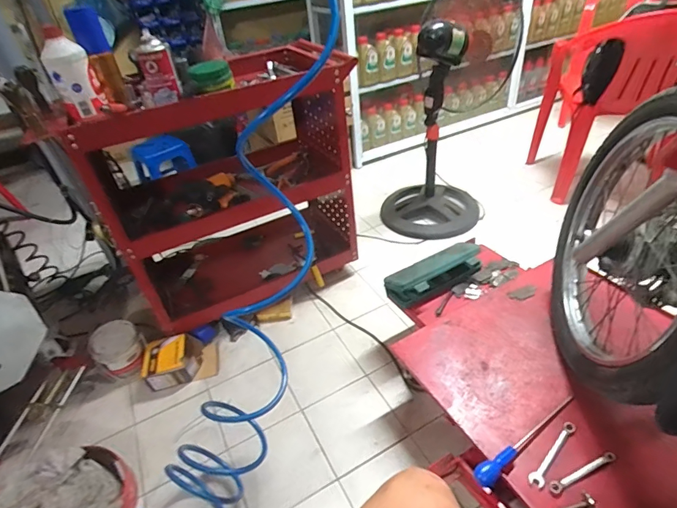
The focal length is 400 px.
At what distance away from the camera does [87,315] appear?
1332mm

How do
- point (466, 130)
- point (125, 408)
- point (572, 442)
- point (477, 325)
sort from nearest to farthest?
point (572, 442) < point (477, 325) < point (125, 408) < point (466, 130)

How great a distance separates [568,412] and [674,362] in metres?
0.29

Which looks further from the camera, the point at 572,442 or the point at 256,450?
the point at 256,450

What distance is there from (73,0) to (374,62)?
4.935ft

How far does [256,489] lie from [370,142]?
1.56 metres

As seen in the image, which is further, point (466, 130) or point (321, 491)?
point (466, 130)

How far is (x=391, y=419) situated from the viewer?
3.283ft

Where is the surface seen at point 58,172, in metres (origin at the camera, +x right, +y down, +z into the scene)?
(-0.724, -0.210, 1.039)

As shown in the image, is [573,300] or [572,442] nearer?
[572,442]

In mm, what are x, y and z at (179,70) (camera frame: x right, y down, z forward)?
(-408, -472, 1032)

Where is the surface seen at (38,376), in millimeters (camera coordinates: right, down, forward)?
(-734, 299, 985)

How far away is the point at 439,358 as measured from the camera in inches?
36.03

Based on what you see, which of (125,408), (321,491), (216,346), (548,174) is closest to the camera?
(321,491)

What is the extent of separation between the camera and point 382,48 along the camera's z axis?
169.7 cm

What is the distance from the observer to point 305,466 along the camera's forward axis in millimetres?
925

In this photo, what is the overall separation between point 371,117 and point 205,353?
1.31 meters

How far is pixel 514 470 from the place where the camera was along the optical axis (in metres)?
0.72

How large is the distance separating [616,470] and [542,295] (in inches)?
16.75

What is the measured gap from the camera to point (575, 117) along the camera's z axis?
1445 mm

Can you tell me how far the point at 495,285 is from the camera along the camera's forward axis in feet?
3.55

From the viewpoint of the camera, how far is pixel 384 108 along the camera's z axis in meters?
1.94

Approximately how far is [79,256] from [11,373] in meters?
0.66
